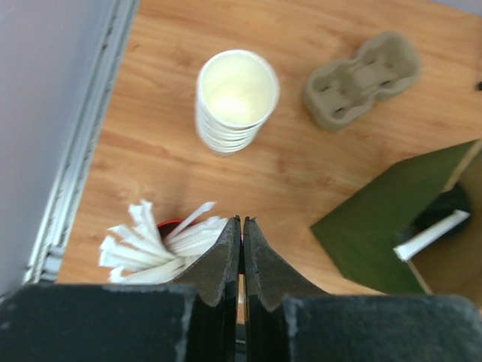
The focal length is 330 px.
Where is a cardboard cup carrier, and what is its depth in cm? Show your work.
Location: (361, 75)
Endpoints: (310, 110), (413, 48)
Apparent size = √((413 - 310)² + (110 - 48)²) = 120 px
Actual size ≈ 21.8 cm
Depth = focal length · actual size / apparent size = 330 · 21.8 / 120 = 60.0 cm
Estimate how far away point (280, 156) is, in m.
0.594
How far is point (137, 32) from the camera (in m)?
0.589
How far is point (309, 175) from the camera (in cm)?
59.7
